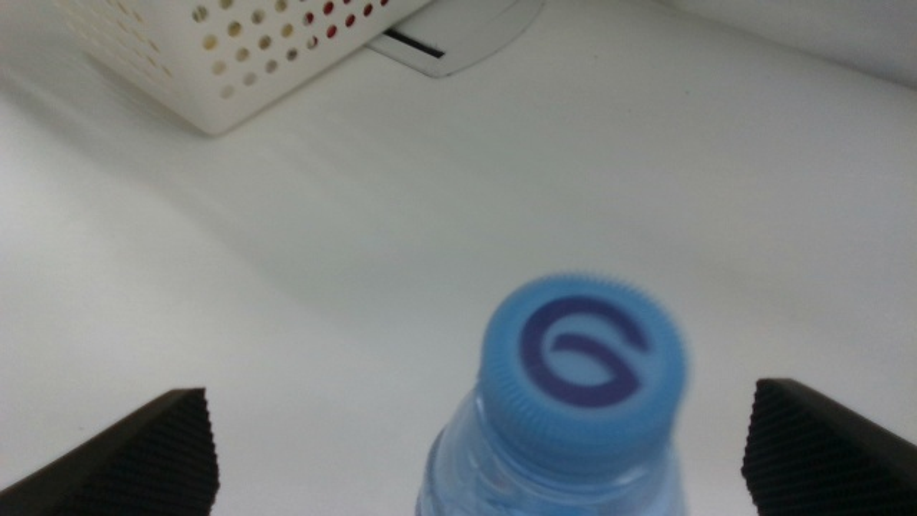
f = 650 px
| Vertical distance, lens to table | 24.2 cm |
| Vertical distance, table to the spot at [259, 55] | 4.1 cm |
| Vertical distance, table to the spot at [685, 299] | 0.0 cm |
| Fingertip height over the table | 13.1 cm |
